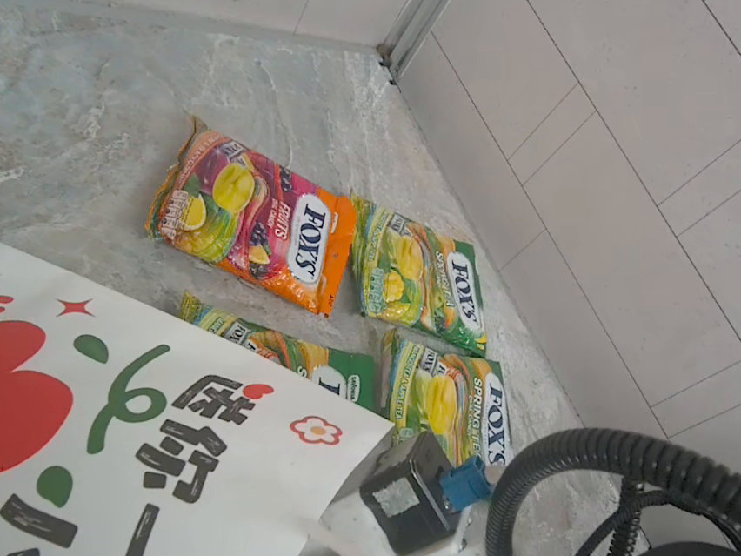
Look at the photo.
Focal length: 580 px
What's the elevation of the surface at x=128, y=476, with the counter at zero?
It's 22 cm up.

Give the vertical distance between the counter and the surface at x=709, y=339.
It's 15 cm up.

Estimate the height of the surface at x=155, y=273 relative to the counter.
Its height is 0 cm.

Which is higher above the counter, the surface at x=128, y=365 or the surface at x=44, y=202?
It's the surface at x=128, y=365.

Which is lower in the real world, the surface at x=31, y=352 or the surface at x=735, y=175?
It's the surface at x=31, y=352.

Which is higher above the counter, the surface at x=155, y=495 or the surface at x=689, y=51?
It's the surface at x=689, y=51.

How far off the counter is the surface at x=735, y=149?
It's 27 cm up.

